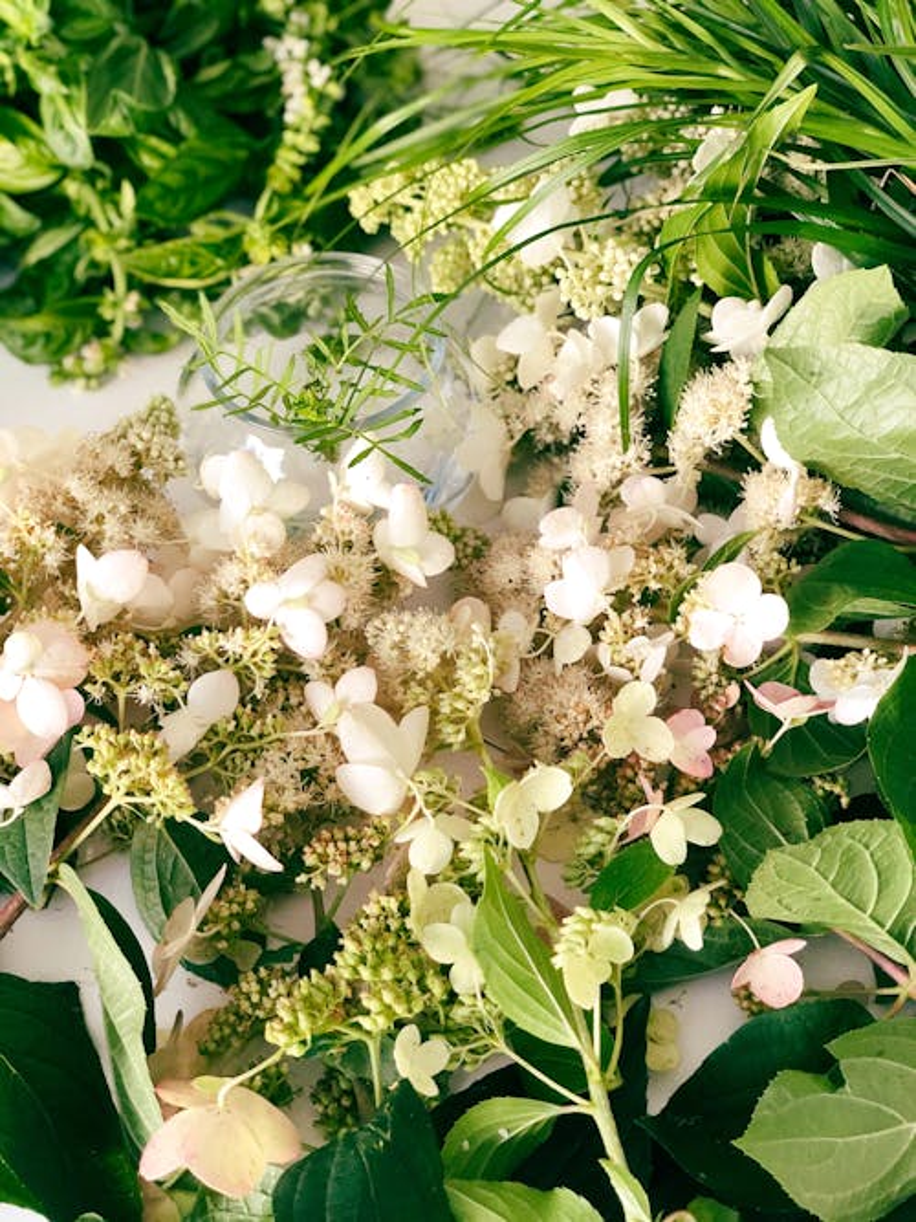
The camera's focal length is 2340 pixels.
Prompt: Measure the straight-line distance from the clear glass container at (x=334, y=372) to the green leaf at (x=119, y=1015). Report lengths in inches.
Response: 8.3 inches.

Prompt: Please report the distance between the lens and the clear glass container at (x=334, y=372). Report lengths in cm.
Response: 72.4 centimeters.

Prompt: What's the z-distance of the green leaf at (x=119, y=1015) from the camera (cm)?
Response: 62.9 centimeters.

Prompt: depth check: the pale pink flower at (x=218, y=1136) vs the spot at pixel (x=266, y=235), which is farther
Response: The spot at pixel (x=266, y=235).

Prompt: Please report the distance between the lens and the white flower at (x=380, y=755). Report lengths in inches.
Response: 25.2 inches.

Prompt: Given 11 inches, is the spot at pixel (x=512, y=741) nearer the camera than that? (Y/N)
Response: N.

